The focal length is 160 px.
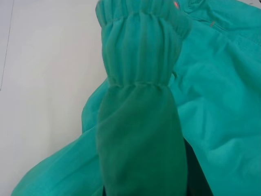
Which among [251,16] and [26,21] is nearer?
[251,16]

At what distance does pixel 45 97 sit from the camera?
200mm

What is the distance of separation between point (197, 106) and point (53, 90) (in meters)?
0.170

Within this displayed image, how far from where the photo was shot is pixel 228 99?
16.6 cm

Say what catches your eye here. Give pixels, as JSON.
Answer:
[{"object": "bunched elastic band", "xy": [141, 53]}]

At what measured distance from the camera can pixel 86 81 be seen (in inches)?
7.55

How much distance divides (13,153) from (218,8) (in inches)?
11.71

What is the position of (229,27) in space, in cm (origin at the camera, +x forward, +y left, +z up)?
(18.9, -11.8, 8.6)

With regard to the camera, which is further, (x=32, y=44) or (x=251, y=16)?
(x=32, y=44)

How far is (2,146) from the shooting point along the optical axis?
0.628 feet

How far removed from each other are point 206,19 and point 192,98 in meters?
0.106

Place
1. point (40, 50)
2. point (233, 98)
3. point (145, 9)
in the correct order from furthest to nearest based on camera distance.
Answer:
point (40, 50)
point (233, 98)
point (145, 9)

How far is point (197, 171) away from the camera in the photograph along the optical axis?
61 mm

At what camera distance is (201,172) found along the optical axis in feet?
0.201

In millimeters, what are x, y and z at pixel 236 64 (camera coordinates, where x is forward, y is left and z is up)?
(177, -119, 40)

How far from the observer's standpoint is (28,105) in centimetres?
20.2

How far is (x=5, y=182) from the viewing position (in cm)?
17.4

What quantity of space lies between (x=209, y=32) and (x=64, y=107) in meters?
0.193
